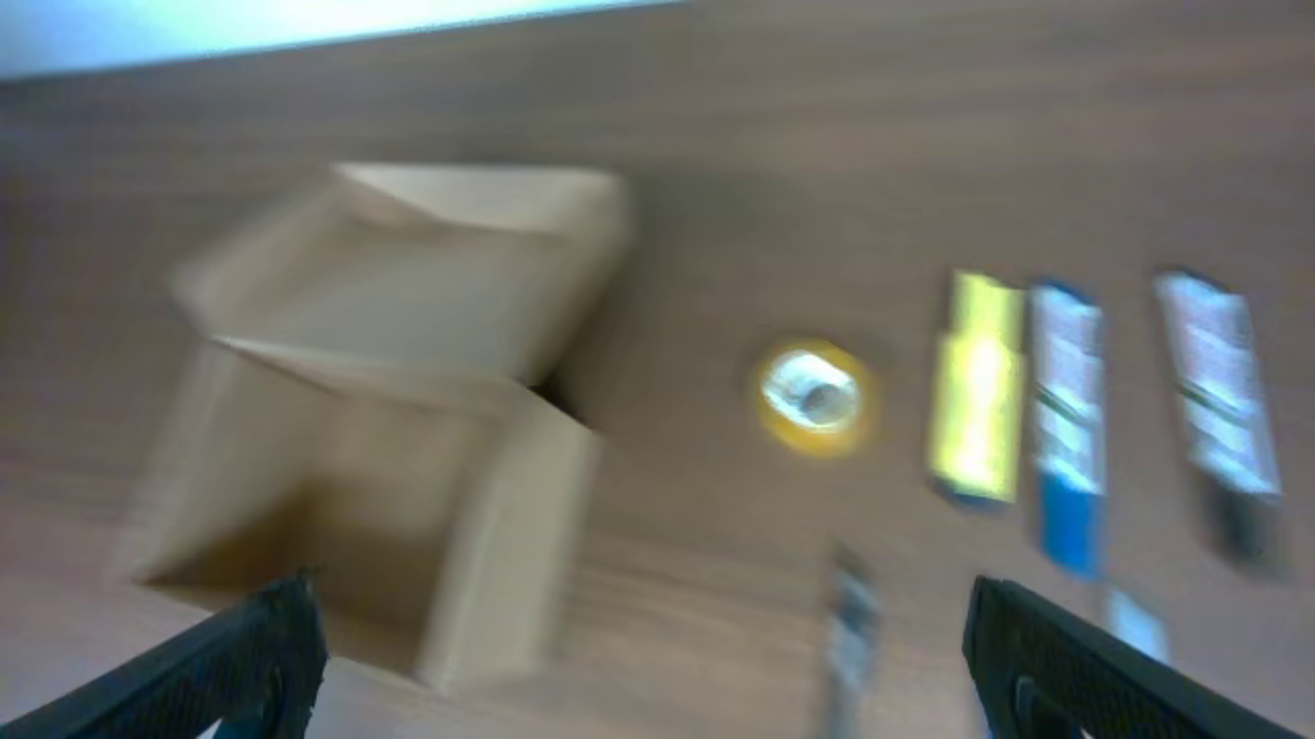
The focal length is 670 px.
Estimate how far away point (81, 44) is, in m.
0.651
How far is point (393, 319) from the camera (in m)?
0.364
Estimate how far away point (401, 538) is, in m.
0.412
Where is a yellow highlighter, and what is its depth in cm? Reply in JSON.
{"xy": [979, 382], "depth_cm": 33.6}
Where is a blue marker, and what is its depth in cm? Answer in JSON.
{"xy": [1065, 315], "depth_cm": 34.3}
